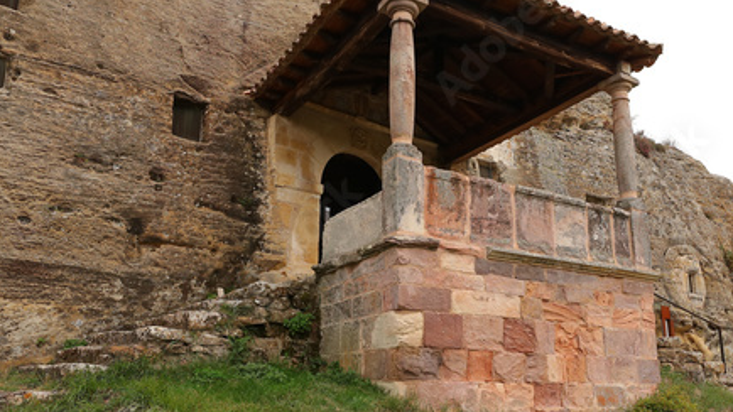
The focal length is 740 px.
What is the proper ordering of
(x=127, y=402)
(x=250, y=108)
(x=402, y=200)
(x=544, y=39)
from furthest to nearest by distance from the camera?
(x=250, y=108) → (x=544, y=39) → (x=402, y=200) → (x=127, y=402)

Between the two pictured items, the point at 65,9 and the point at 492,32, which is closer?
the point at 492,32

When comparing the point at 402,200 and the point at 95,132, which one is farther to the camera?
the point at 95,132

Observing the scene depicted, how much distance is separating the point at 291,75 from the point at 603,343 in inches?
211

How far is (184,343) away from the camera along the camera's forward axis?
296 inches

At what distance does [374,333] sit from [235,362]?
58.8 inches

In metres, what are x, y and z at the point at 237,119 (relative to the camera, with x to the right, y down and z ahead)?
(-1.88, -1.30, 11.14)

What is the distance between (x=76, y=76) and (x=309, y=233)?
3.76m

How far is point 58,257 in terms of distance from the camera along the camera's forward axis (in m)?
9.36

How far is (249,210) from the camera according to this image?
10851 mm

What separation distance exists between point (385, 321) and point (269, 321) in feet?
5.60

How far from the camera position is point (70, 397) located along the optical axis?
621 cm

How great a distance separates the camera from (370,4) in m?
8.34

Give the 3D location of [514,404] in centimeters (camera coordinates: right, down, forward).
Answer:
(145, 192, 717)

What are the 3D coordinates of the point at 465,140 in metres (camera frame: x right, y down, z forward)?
(1.63, -1.06, 11.94)

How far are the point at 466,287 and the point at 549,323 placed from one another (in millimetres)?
1089

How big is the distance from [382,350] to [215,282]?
13.2 ft

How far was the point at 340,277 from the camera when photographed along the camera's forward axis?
26.4ft

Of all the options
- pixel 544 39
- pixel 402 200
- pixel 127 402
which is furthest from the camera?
pixel 544 39

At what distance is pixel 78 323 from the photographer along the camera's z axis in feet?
30.5

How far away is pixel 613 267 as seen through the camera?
319 inches

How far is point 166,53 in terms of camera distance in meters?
10.8

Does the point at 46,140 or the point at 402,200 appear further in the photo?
the point at 46,140
